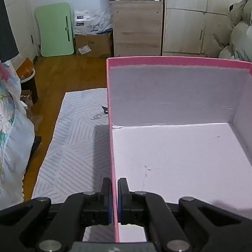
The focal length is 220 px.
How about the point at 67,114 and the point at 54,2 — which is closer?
the point at 67,114

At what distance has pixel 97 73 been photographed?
1879mm

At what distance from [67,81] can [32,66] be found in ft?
1.360

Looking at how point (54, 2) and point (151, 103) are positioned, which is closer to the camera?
point (151, 103)

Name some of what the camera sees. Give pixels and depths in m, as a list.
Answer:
- box (177,59): 0.252 m

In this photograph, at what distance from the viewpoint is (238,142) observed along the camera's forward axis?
0.968 ft

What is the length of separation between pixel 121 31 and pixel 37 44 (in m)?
0.972

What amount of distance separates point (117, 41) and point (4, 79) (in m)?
1.201

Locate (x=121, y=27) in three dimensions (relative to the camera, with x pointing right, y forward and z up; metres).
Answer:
(-0.028, 1.785, 0.872)

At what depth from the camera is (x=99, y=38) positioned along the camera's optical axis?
1.949 meters

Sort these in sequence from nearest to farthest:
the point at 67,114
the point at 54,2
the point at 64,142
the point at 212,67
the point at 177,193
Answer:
the point at 177,193 → the point at 212,67 → the point at 64,142 → the point at 67,114 → the point at 54,2

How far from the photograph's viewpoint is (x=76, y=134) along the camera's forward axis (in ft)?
0.975

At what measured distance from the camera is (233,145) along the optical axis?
29.0cm

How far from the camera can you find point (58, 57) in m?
2.155

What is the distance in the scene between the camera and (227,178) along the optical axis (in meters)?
0.250

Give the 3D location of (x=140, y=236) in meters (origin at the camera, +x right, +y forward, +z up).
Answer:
(0.016, 0.199, -0.110)

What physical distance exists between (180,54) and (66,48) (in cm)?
117.7

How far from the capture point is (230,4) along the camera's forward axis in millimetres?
1561
